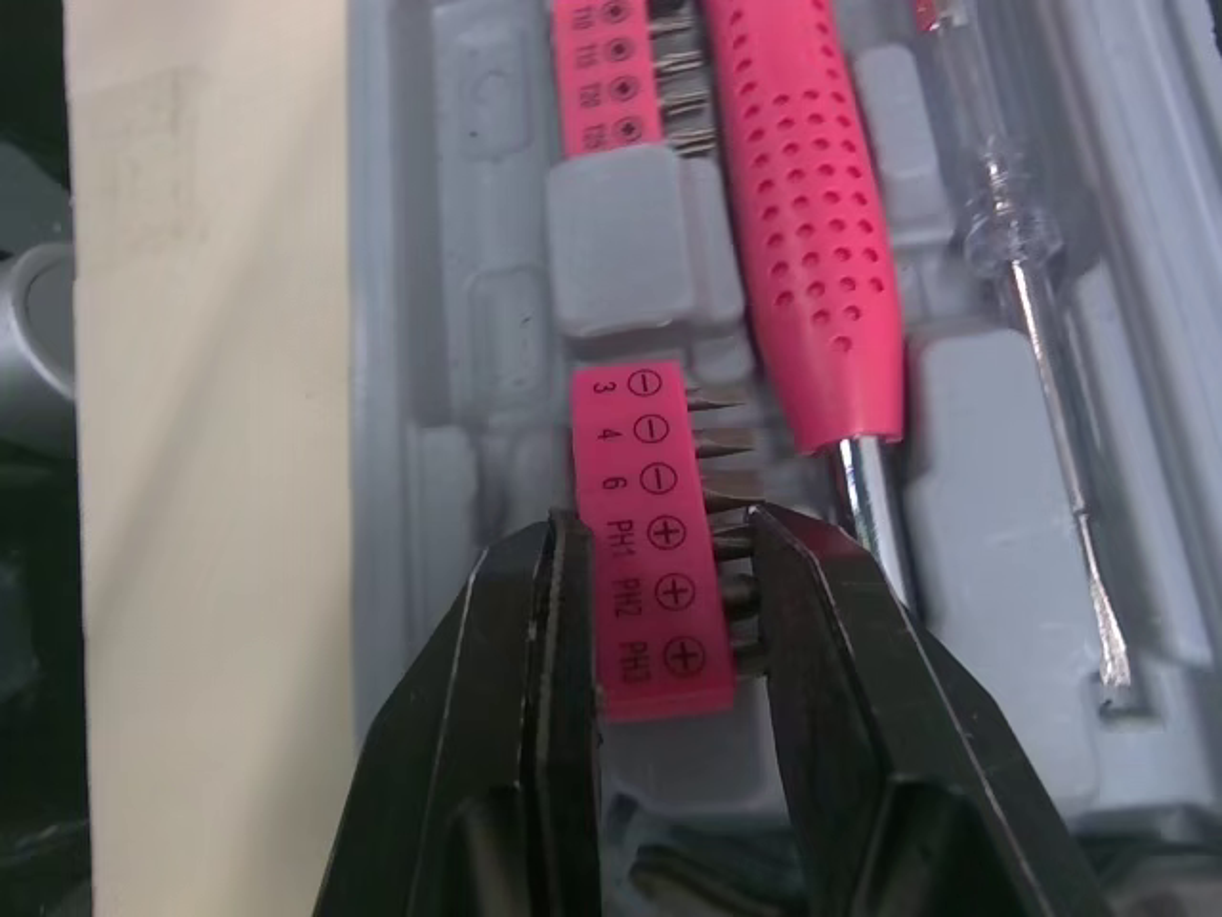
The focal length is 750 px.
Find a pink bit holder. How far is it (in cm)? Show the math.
Location: (648, 545)
Endpoints: (628, 363), (672, 718)
Span in pixels = sqrt((672 - 628)^2 + (718 - 363)^2) = 358 px
Physical span ≈ 4.9 cm
Distance from the camera = focal length * physical span / span in pixels = 750 * 4.9 / 358 = 10.3 cm
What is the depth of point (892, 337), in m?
0.10
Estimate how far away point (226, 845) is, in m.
0.11
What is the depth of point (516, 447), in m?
0.12
